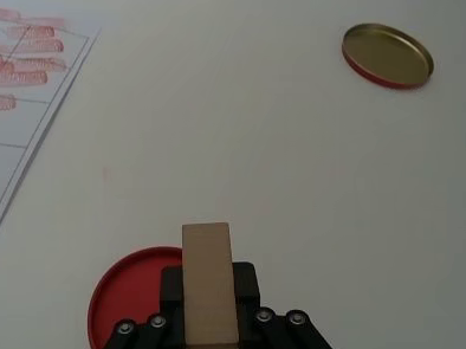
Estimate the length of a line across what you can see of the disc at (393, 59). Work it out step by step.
True size ≈ 6.3 cm
Opposite edges: (343, 39), (430, 74)
Apparent size = √((430 − 343)² + (74 − 39)²) = 94 px
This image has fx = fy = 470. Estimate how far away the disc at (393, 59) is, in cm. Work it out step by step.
Distance from the camera = focal length × true size / apparent size = 470 × 6.3 / 94 = 31.5 cm
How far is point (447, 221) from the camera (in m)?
0.256
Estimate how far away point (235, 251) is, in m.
0.231
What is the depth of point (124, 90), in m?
0.277
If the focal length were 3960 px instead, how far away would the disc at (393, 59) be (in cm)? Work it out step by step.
Distance from the camera = focal length × true size / apparent size = 3960 × 6.3 / 94 = 265.4 cm
